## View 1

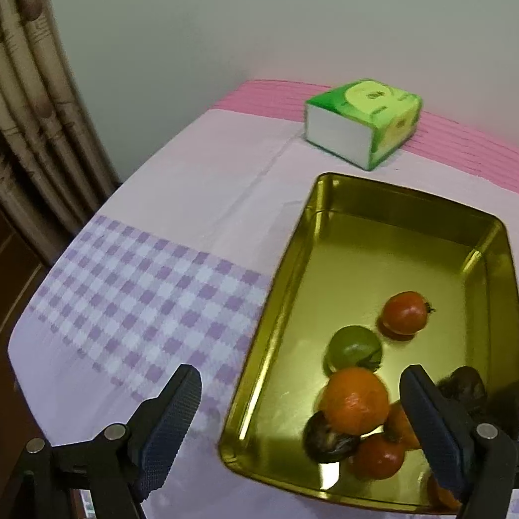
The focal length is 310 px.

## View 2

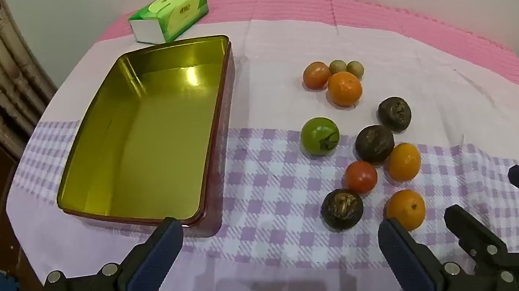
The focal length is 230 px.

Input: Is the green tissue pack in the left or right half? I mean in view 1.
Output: Right.
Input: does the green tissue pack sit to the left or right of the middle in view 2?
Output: Left.
